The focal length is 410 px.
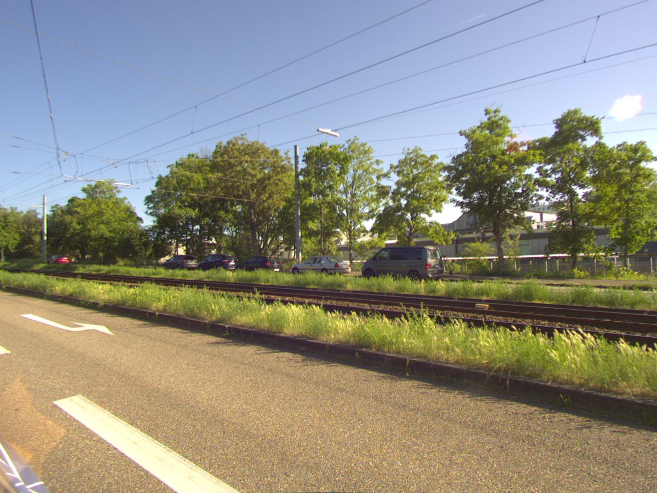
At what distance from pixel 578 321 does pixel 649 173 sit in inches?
769

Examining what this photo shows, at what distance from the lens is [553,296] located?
38.1 ft

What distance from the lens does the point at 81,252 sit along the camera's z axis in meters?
72.0

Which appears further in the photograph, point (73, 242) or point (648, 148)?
point (73, 242)

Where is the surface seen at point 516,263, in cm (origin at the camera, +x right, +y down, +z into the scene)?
(1207, 103, 2630)

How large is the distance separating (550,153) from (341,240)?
23.1m

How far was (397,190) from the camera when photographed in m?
36.1

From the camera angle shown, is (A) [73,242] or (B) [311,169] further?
(A) [73,242]

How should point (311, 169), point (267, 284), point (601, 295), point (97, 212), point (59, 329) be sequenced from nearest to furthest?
point (59, 329) < point (601, 295) < point (267, 284) < point (311, 169) < point (97, 212)

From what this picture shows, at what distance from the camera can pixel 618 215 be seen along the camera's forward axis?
79.0ft

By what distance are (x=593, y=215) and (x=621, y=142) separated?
4.24 metres

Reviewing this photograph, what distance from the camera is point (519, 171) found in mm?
21757

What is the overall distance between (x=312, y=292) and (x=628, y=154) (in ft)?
63.2

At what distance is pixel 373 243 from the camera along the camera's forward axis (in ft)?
130

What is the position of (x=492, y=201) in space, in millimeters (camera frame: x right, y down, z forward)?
(10403, -2761, 26040)

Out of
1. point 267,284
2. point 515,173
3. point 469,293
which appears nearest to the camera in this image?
point 469,293

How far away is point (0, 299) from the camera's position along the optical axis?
46.8 feet

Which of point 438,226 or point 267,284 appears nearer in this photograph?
point 267,284

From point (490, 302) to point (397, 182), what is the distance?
80.7 ft

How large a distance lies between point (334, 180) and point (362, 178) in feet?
23.0

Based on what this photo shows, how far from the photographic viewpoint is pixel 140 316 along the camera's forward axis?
9502 millimetres

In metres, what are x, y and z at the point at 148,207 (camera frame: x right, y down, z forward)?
(-20.27, -4.27, 46.01)

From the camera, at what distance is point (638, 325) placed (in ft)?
25.8
